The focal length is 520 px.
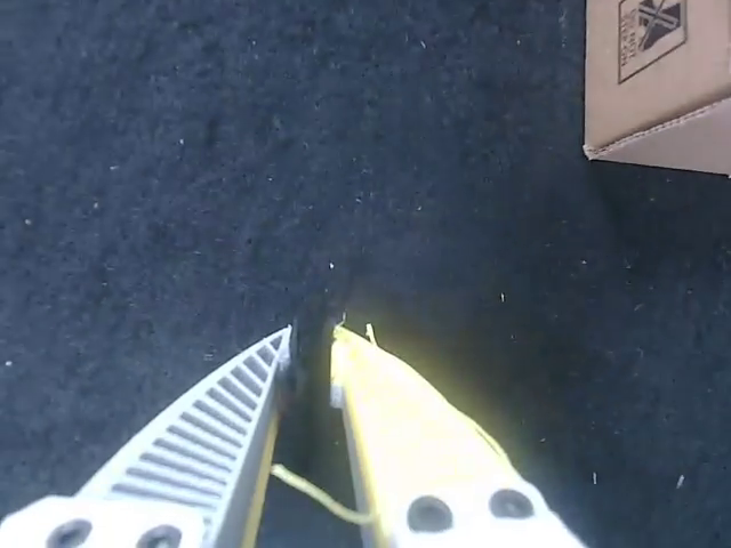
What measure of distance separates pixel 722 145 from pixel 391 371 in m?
0.109

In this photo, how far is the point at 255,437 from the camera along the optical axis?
9.8 centimetres

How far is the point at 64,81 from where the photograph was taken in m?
0.143

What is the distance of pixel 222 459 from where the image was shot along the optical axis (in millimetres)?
90

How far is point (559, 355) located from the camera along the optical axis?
0.155 meters

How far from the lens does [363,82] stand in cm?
15.5

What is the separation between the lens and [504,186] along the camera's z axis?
0.158 m

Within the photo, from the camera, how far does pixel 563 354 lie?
0.155 meters

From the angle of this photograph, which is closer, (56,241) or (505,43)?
(56,241)

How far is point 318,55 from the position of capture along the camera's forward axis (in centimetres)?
15.4

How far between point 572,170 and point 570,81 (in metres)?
0.029

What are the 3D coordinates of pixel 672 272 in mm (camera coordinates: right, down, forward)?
(99, 2, 163)

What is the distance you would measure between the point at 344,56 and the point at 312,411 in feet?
0.336

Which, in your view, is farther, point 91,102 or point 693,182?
point 693,182

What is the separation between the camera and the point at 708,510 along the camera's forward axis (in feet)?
0.513

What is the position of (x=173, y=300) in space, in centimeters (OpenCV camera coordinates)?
(-4.9, 0.9, 14.2)

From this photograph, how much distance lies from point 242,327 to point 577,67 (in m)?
0.131

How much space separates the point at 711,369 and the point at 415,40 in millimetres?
136

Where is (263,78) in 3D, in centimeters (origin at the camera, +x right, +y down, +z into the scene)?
(-2.6, -5.5, 15.1)
